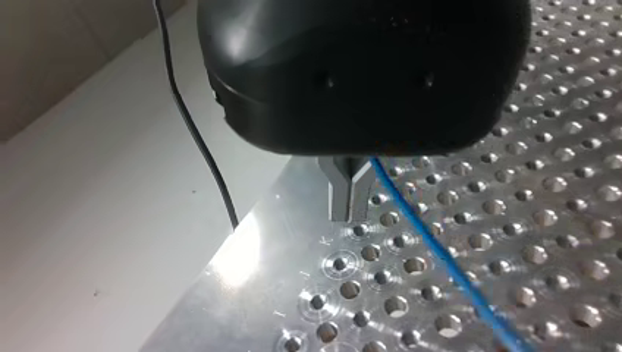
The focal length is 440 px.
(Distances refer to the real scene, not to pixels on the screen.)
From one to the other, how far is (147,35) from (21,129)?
33.19 inches

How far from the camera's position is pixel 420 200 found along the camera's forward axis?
207 mm

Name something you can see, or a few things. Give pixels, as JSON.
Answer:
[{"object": "cable", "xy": [440, 255]}]

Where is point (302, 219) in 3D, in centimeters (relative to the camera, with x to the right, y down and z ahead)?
(-0.6, 1.4, 21.7)

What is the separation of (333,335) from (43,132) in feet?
7.09

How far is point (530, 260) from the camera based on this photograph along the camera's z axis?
172 mm

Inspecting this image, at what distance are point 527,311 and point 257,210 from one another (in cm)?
13.1

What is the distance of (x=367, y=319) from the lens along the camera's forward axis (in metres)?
0.17

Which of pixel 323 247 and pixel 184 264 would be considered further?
pixel 184 264

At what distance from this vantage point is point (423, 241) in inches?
7.49

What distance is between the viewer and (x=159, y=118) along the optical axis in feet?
5.82

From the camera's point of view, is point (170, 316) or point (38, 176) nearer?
point (170, 316)

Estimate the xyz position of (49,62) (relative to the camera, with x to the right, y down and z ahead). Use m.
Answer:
(-1.223, -0.585, 2.048)

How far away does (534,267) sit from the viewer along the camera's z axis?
169 mm

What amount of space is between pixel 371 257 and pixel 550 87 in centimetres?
14.0

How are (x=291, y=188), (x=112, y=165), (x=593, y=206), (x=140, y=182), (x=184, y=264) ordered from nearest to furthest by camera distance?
(x=593, y=206)
(x=291, y=188)
(x=184, y=264)
(x=140, y=182)
(x=112, y=165)

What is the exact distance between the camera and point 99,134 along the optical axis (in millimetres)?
1806

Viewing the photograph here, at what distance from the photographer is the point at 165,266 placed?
1.17m
